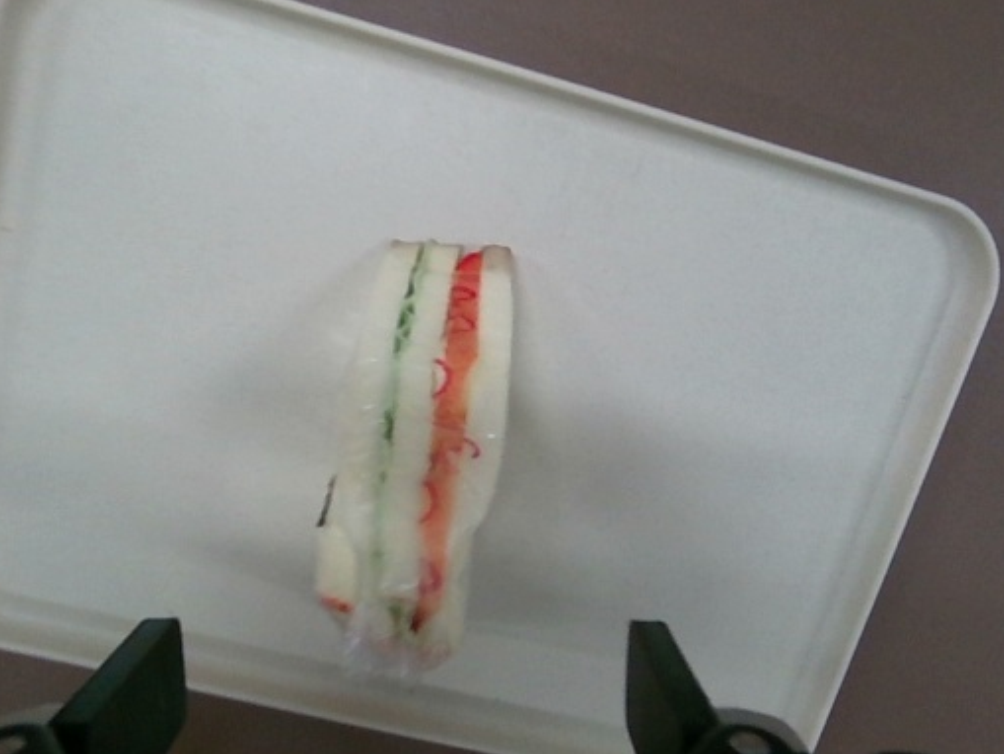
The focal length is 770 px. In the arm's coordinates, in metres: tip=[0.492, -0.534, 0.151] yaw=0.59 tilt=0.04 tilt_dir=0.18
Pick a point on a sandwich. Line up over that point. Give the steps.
Sandwich: at (421, 456)
Spot straight below the gripper: (418, 537)
Offset right in the picture ≈ 0.001 m
Offset up in the picture ≈ 0.019 m
Picture right, in the arm's axes = (cos(yaw), sin(yaw)) = (cos(0.59), sin(0.59)) = (0.831, 0.556)
Picture up, in the arm's axes = (-sin(yaw), cos(yaw)) = (-0.556, 0.831)
Move = offset right · picture right + offset up · picture up = 0.001 · (0.831, 0.556) + 0.019 · (-0.556, 0.831) = (-0.010, 0.016) m
Goal = tip + move = (0.492, -0.534) + (-0.010, 0.016) = (0.482, -0.518) m
Distance to move = √((-0.010)² + 0.016²) = 0.019 m
Lined up to begin with (within 0.02 m)? 0.019 < 0.02, so yes
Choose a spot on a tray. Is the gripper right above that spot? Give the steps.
Tray: at (131, 281)
Spot straight below the gripper: (418, 537)
Offset right in the picture ≈ -0.110 m
Offset up in the picture ≈ 0.070 m
Picture right, in the arm's axes = (cos(yaw), sin(yaw)) = (cos(0.59), sin(0.59)) = (0.831, 0.556)
Picture up, in the arm's axes = (-sin(yaw), cos(yaw)) = (-0.556, 0.831)
Move = offset right · picture right + offset up · picture up = -0.110 · (0.831, 0.556) + 0.070 · (-0.556, 0.831) = (-0.130, -0.003) m
Goal = tip + move = (0.492, -0.534) + (-0.130, -0.003) = (0.362, -0.537) m
Distance to move = √((-0.130)² + (-0.003)²) = 0.130 m
Lined up (within 0.02 m)? 0.130 ≥ 0.02, so no
